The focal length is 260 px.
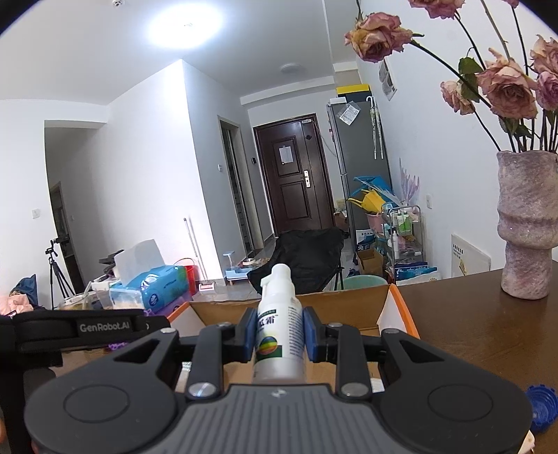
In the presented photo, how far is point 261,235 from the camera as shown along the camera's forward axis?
4070 millimetres

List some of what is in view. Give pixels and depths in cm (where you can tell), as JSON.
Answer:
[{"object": "mottled pink vase", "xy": [527, 224]}, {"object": "box", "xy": [349, 304], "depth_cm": 35.1}, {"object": "white spray bottle", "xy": [279, 335], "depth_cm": 11.2}, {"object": "blue cap", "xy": [542, 407]}]

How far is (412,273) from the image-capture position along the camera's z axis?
5.050 feet

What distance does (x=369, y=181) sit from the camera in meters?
2.330

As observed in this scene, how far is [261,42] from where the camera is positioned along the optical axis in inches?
89.57

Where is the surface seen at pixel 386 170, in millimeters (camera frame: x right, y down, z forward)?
(1159, -897, 2589)

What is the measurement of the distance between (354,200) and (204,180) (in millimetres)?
1605

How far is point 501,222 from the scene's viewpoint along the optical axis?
314mm

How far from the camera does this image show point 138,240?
296.7 cm

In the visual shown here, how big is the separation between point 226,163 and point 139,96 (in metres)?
1.526

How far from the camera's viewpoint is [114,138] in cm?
264.2

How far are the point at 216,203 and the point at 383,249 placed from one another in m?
1.903

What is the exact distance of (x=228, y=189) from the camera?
130.04 inches

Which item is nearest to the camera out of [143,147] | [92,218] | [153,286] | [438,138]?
[153,286]

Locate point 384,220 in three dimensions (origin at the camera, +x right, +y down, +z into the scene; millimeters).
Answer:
(881, -268, 2074)

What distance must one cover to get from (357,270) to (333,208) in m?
2.423

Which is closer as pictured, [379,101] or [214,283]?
[379,101]

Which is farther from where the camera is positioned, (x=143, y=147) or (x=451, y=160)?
(x=143, y=147)
